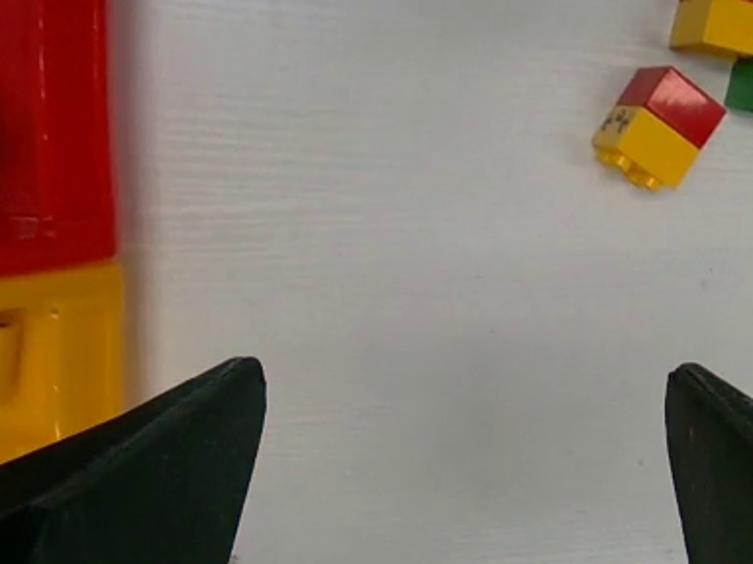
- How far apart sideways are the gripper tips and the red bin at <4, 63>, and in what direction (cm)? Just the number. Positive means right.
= -16.9
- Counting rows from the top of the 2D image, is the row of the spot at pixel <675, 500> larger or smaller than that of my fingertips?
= Larger
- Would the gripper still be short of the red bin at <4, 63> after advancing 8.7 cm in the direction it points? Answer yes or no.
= Yes
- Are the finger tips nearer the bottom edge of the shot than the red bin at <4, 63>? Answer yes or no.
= Yes
